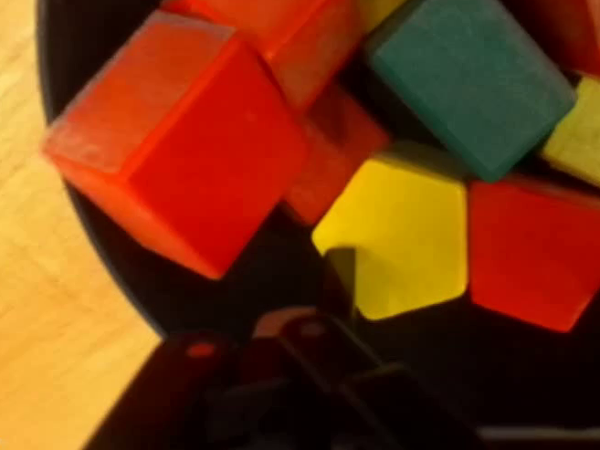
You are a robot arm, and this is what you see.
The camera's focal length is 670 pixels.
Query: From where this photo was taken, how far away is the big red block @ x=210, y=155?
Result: 13.3 centimeters
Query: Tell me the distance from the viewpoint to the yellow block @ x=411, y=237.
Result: 15.1 centimeters
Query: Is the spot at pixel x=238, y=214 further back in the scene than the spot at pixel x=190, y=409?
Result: yes
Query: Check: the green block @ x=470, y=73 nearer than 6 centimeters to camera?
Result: no
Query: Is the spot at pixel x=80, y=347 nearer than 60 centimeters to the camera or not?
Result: yes
